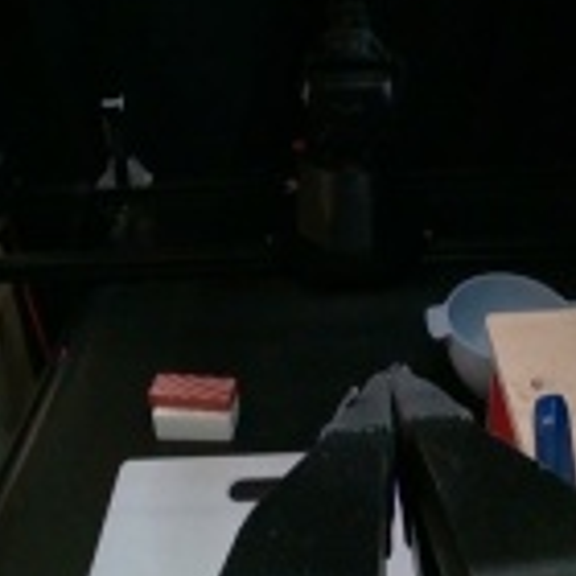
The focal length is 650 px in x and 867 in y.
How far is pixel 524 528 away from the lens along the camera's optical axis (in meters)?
0.078

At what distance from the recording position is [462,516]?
0.084 m

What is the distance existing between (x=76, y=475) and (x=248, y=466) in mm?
143

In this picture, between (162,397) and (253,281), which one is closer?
(162,397)

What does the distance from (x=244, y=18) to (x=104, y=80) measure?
0.656ft

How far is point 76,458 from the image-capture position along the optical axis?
0.566m

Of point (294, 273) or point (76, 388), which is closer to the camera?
point (76, 388)

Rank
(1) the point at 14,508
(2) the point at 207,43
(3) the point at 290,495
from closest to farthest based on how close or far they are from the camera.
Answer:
(3) the point at 290,495
(1) the point at 14,508
(2) the point at 207,43

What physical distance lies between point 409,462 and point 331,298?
0.603 meters

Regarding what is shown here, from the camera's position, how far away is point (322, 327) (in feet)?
2.234

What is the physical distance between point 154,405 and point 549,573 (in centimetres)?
51.9

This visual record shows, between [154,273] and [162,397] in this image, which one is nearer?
[162,397]

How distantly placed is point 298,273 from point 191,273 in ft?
0.413

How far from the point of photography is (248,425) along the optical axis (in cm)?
57.8

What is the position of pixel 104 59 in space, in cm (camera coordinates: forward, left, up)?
(88.4, 23.7, 22.3)

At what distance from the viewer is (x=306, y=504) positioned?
0.090 metres

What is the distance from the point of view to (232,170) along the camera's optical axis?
92.5 cm

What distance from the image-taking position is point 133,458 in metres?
0.560

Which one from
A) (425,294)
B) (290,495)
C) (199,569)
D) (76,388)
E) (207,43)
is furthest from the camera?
(207,43)

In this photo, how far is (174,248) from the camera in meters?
0.815

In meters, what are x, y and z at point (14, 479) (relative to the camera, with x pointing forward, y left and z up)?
(0.555, 0.225, -0.119)

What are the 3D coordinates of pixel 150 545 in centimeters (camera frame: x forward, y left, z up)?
(49.1, 10.3, -14.5)
